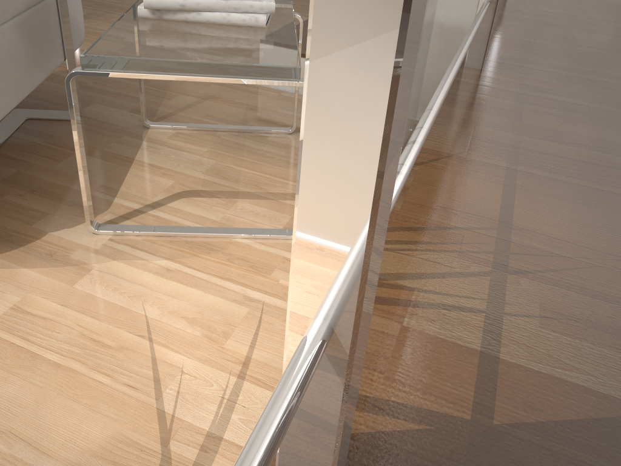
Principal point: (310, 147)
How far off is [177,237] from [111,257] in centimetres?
14

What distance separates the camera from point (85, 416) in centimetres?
77

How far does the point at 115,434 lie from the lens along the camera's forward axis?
751 mm

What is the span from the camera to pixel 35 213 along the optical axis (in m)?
1.19

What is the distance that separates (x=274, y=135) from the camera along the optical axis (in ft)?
5.33

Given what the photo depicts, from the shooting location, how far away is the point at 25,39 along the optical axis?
1.26 meters

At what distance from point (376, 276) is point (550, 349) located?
214 mm

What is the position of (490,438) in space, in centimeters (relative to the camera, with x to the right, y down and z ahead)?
(10, 16, 30)

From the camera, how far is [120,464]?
714 millimetres

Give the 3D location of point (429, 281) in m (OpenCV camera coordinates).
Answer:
(0.09, 0.10, 0.41)

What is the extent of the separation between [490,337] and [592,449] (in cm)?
8

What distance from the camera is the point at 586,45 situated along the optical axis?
1081 millimetres

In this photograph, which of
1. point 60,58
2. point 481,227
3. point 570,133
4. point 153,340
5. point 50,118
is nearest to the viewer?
point 481,227

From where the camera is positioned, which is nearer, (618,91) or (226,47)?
(618,91)

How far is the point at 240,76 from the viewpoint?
3.25 feet

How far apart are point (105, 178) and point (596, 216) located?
3.76 feet

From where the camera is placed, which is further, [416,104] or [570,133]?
[416,104]

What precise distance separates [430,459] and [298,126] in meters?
1.43

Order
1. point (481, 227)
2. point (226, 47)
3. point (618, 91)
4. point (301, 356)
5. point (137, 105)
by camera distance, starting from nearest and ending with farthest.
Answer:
point (301, 356) < point (481, 227) < point (618, 91) < point (226, 47) < point (137, 105)

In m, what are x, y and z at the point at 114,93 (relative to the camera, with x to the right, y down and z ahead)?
(-0.67, -0.18, 1.81)

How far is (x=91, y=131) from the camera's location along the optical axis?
1.55 meters

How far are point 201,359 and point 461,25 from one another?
1.23 meters

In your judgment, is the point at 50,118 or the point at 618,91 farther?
the point at 50,118
